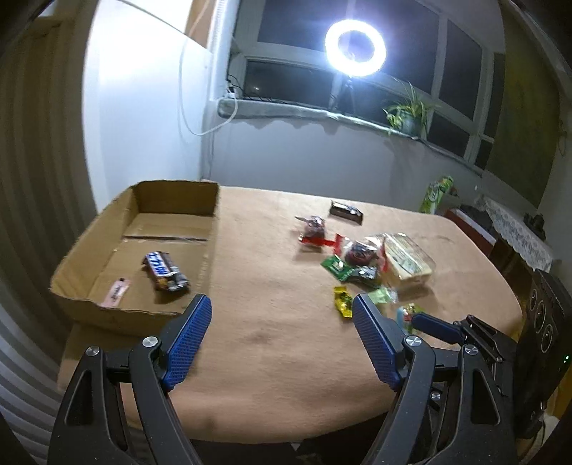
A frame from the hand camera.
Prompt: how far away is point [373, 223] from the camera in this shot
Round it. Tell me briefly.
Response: Approximately 44 cm.

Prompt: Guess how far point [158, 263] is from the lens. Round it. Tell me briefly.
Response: Estimated at 22 cm.

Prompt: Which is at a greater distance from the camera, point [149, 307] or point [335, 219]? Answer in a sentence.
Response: I'd go with point [335, 219].

